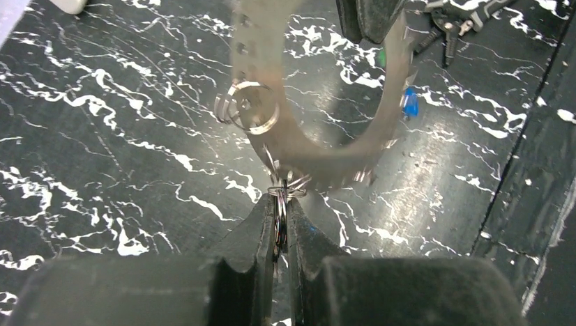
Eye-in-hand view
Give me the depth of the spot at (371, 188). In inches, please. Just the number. 13.7
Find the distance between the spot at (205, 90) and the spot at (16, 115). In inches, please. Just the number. 11.1
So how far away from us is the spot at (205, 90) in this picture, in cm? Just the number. 39.7
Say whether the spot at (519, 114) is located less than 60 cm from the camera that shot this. yes
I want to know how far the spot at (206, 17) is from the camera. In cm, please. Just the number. 41.9
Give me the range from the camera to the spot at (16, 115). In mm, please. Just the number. 423
